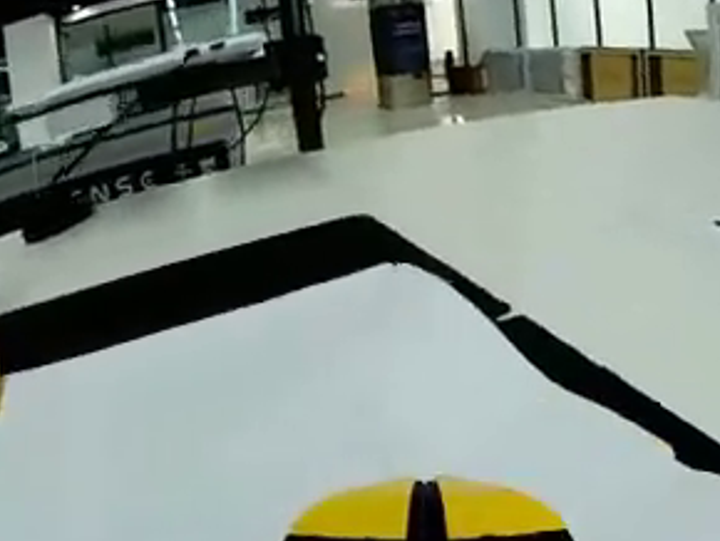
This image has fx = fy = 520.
Range to the page at x=274, y=438?
Options: 0.10 m | 0.28 m | 0.46 m | 0.17 m
Answer: 0.17 m
depth of the spot at x=684, y=430
Options: 0.13 m | 0.28 m
Answer: 0.13 m
Need depth of the spot at x=512, y=289 from the camera.
Options: 0.43 m | 0.24 m
Answer: 0.24 m
